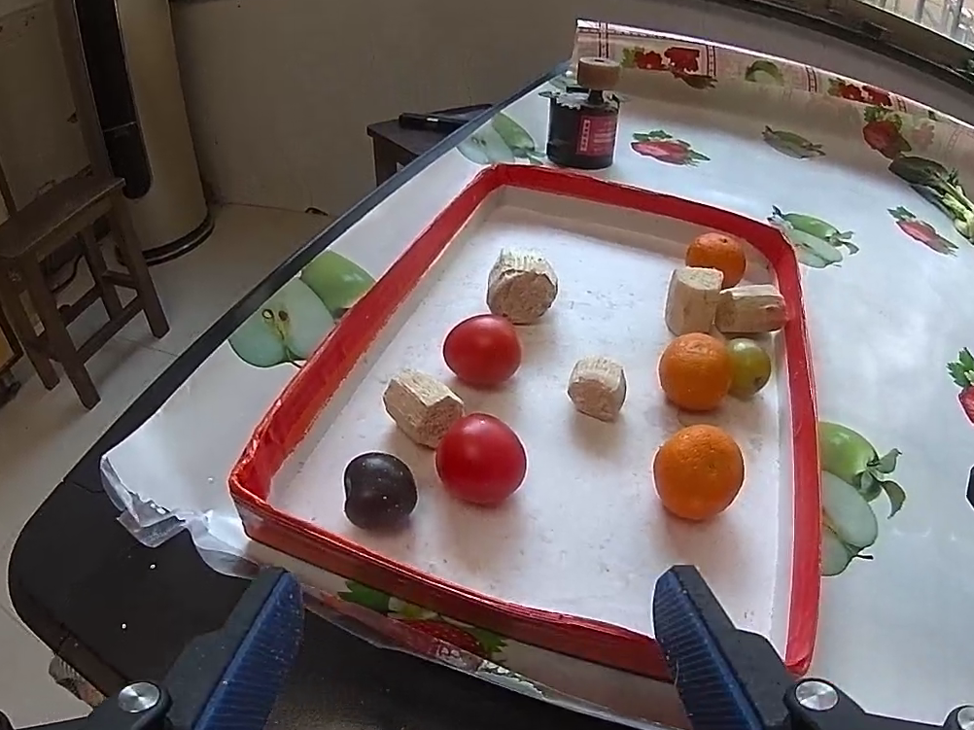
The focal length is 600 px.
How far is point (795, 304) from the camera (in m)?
0.291
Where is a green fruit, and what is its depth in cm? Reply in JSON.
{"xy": [751, 365], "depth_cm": 26.1}
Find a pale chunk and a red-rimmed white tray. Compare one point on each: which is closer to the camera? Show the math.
Pale chunk: at (417, 399), depth ≈ 23.2 cm
Red-rimmed white tray: at (557, 567), depth ≈ 20.9 cm
Comparison: 20.9 < 23.2
Closer: red-rimmed white tray
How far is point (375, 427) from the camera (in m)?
0.253
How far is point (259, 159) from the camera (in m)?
1.864
